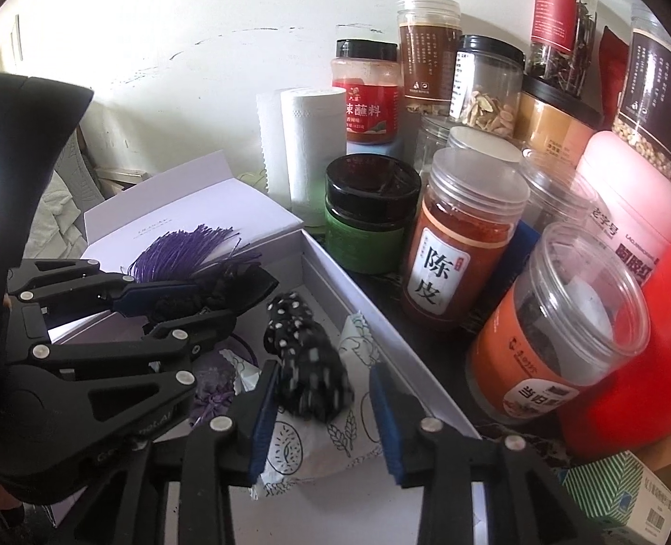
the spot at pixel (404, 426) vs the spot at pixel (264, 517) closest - The spot at pixel (404, 426)
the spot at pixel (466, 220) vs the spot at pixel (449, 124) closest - The spot at pixel (466, 220)
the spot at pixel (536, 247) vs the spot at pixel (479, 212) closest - The spot at pixel (536, 247)
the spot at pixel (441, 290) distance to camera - 18.3 centimetres
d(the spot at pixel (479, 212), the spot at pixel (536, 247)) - 3.8 centimetres
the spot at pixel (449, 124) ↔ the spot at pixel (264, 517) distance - 32.2 centimetres
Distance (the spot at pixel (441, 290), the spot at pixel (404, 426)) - 12.3 centimetres
